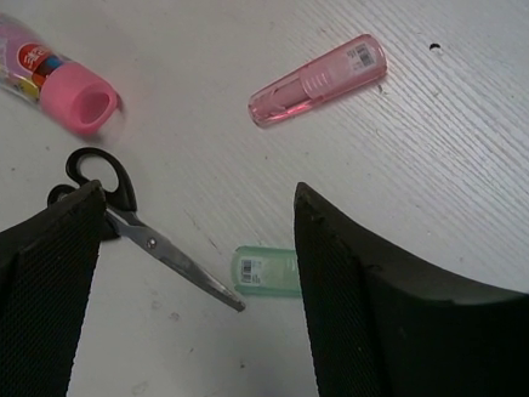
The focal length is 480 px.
(1) How far must the fingertips go to be at the black-handled scissors at (x=124, y=223), in cm? Answer in JSON.
Solution: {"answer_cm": 18.5}
